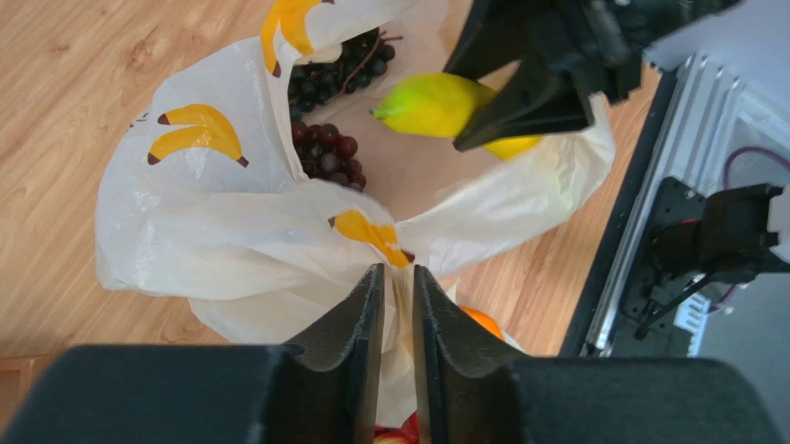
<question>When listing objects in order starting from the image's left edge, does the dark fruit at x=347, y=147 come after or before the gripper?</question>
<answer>Before.</answer>
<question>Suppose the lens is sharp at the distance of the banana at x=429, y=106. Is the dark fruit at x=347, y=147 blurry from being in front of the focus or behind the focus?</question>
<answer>Behind the focus.</answer>
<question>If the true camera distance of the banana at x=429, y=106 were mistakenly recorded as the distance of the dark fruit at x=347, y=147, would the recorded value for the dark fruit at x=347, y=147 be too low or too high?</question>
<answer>Too low.</answer>
